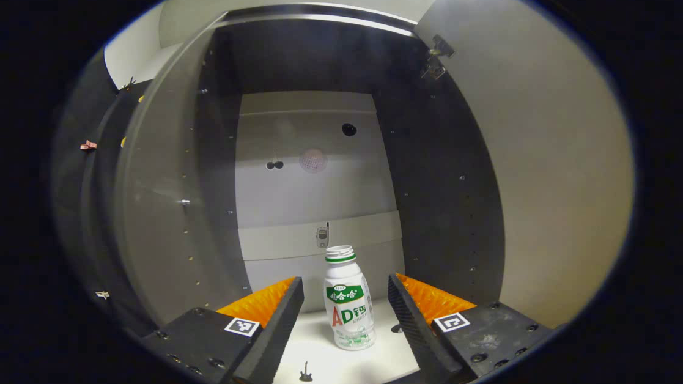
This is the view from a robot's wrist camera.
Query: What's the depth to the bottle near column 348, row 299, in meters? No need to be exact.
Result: 0.21 m
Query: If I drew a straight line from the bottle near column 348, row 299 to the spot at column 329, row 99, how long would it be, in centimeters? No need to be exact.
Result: 50 cm
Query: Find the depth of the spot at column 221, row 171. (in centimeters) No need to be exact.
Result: 29 cm
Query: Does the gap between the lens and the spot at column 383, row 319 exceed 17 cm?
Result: yes
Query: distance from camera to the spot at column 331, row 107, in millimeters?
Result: 466 mm
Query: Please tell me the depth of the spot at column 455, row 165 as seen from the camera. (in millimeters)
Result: 256 mm
